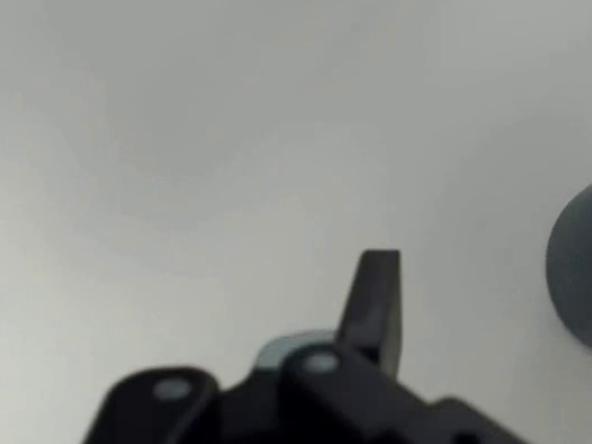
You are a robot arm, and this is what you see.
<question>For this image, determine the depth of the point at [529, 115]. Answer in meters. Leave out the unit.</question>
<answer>0.409</answer>
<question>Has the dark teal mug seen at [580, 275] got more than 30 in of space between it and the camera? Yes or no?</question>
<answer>No.</answer>
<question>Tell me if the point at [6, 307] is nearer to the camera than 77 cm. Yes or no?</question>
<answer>Yes.</answer>
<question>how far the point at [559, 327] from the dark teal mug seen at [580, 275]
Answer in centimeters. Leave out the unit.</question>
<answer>6.2</answer>
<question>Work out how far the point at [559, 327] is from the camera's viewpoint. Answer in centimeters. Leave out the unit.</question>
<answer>39.4</answer>
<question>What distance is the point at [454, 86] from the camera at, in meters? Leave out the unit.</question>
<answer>0.410</answer>
